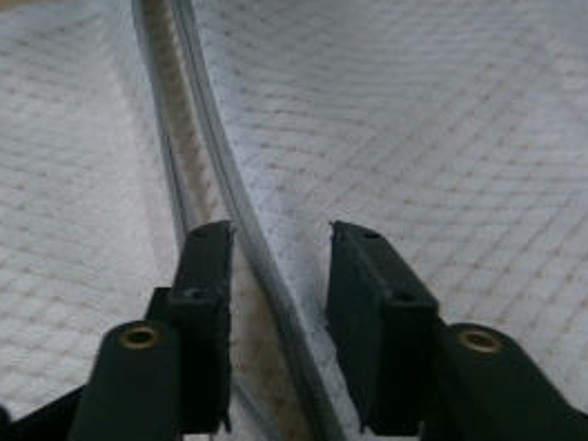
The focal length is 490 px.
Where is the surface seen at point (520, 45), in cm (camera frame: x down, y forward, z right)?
(-5.8, 17.0, 7.4)

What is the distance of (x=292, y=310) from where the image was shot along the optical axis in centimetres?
9.9

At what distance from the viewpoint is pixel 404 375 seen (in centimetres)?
7.4

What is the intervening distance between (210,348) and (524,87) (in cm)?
13.8

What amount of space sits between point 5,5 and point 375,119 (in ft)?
0.481

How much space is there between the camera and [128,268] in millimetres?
126

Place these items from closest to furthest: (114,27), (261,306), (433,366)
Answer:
1. (433,366)
2. (261,306)
3. (114,27)

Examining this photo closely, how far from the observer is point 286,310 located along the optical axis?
0.325 feet

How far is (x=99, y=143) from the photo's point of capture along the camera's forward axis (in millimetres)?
146

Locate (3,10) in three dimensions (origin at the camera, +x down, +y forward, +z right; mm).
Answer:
(-81, 173, -111)

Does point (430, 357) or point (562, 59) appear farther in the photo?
point (562, 59)

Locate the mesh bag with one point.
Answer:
(484,125)

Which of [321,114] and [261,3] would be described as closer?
[321,114]

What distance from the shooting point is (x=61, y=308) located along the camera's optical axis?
0.119 m

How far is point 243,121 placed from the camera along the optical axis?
14.6 cm

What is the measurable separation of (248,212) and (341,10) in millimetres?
100

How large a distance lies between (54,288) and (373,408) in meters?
0.089

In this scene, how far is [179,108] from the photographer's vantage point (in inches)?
5.97
